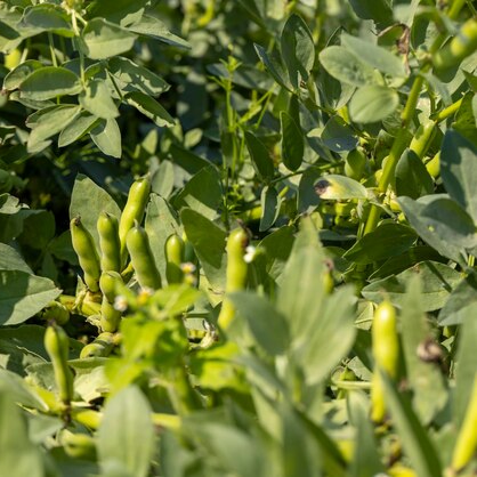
Operator: How long does the green bean pod at pixel column 383, row 355 measure from end to end?
a: 8.1 centimetres
b: 5.4 centimetres
Robot: a
Operator: the green bean pod at pixel column 383, row 355, width
a: 1.7 centimetres
b: 4.9 centimetres
c: 2.9 centimetres
Robot: a
Operator: how long the green leaf at pixel column 414, row 361 is?
a: 2.3 centimetres
b: 1.1 centimetres
c: 9.3 centimetres
d: 4.6 centimetres
Robot: c
